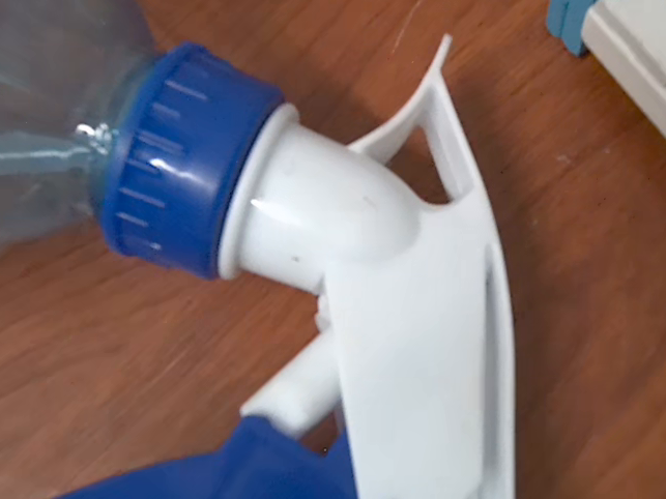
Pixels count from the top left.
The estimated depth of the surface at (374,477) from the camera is 9.8 cm.
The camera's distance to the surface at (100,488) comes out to 11.9 cm.
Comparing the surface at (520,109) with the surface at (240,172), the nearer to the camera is the surface at (240,172).
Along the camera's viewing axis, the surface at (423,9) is 14.9 cm out.
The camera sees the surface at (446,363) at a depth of 10.0 cm.
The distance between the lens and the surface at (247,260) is 11.0 cm.
